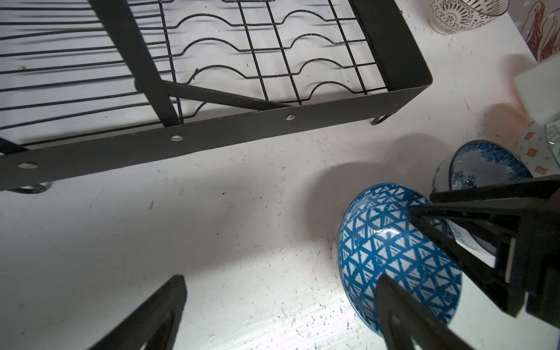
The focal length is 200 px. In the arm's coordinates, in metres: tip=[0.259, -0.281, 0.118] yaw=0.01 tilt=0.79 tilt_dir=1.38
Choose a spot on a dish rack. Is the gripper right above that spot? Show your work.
Dish rack: pixel (137, 82)
Where the gripper would land: (255, 260)
Error right in the image ≈ -0.076 m
Error up in the image ≈ 0.095 m
Image right, in the arm's axes = (cos(yaw), sin(yaw)) = (cos(0.01), sin(0.01)) = (1.000, 0.010)
Image up, in the arm's axes = (-sin(yaw), cos(yaw)) = (-0.010, 1.000)
Move = error right × image right + error up × image up = -0.076 × (1.000, 0.010) + 0.095 × (-0.010, 1.000) = (-0.077, 0.094) m
New position = tip + move = (0.259, -0.281) + (-0.077, 0.094) = (0.182, -0.187) m
Length of the move = √((-0.077)² + 0.094²) = 0.122 m
Lined up (within 0.02 m)? 0.122 ≥ 0.02, so no
